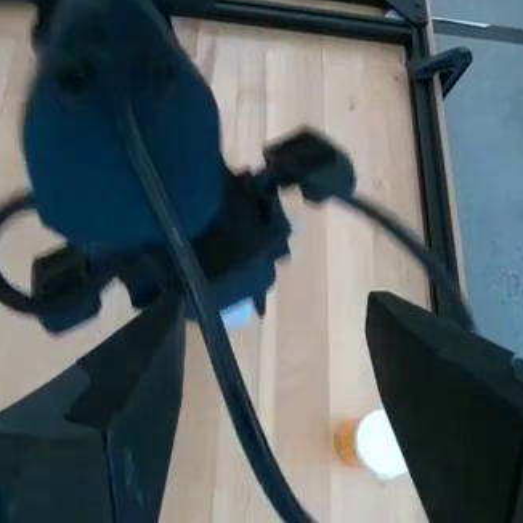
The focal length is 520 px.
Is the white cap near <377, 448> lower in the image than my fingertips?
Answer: Yes.
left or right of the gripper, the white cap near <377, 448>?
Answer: Right.
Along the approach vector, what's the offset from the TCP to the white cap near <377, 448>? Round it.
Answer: About 8 inches.
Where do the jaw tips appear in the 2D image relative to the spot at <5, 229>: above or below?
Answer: Below.
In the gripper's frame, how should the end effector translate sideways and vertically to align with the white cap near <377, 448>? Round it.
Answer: 4 inches right / 9 inches down.
